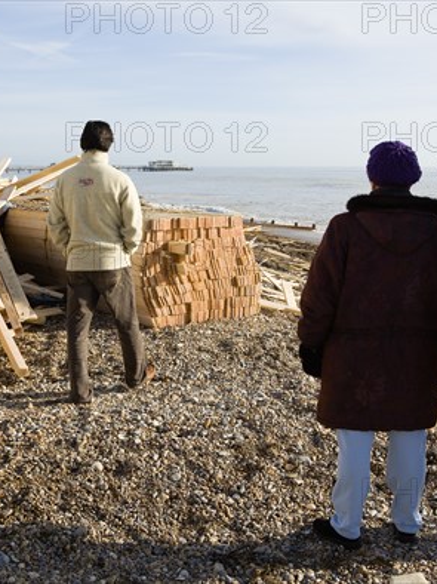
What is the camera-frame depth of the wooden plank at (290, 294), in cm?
961.7
